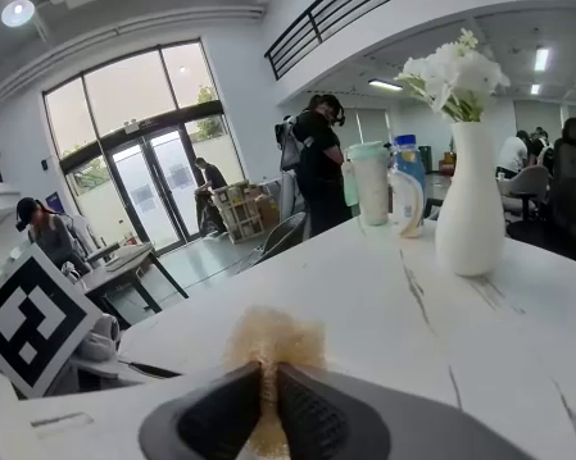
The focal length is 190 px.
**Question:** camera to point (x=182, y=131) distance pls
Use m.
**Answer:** 3.596 metres

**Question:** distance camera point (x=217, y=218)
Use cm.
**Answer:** 372.1 centimetres

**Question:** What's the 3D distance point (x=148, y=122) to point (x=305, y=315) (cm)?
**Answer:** 469.1 centimetres

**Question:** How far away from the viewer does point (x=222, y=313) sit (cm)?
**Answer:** 27.5 centimetres

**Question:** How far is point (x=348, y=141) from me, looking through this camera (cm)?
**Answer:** 486.4 centimetres

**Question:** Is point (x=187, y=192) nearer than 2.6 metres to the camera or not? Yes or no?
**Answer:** no

